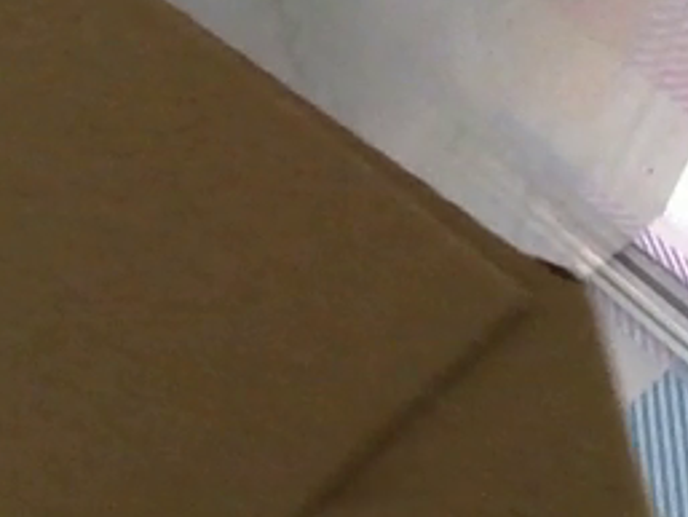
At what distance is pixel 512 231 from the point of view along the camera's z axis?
556 mm

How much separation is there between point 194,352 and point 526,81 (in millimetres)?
369

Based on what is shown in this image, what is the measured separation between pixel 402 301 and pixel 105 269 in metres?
0.023

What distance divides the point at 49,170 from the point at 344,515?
0.036 m

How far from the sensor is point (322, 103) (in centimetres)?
32.5

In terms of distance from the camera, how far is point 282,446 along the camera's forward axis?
7.4 centimetres

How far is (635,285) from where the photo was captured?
81.1 cm

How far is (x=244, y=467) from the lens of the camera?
0.073m

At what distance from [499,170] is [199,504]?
0.418 metres

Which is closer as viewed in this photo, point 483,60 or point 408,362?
point 408,362

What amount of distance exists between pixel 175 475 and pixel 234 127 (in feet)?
0.095

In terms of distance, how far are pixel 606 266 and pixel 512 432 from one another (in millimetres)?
763

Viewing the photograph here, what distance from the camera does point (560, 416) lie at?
0.076 meters

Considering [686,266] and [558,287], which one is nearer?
[558,287]

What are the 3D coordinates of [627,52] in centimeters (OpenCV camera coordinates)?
(12.9, -9.5, 49.2)

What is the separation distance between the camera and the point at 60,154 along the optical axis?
8.4 cm

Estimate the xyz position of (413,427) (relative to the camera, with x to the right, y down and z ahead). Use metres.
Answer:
(0.005, 0.012, 0.075)

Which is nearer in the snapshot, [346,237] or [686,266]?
[346,237]

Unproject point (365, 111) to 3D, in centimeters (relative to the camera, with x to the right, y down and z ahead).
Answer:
(0.7, -4.9, 34.9)

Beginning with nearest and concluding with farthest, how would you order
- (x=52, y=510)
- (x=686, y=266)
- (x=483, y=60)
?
(x=52, y=510)
(x=483, y=60)
(x=686, y=266)

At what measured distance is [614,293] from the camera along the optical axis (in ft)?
2.685

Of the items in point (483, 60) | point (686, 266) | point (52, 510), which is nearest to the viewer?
point (52, 510)

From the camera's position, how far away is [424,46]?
0.347m
